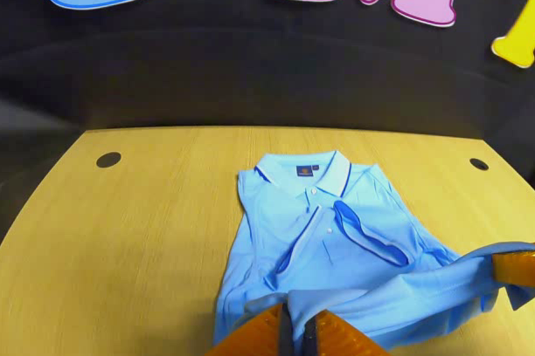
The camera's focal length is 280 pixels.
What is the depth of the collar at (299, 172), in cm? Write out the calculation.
Real span ≈ 14.7 cm
Opposite edges: (259, 172), (349, 174)
Span in the image = sqrt((349 - 259)^2 + (174 - 172)^2) = 90 px
Depth = focal length * real span / span in the image = 280 * 14.7 / 90 = 45.7 cm
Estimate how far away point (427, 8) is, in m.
0.36
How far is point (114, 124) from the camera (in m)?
0.50
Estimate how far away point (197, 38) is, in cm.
38.4
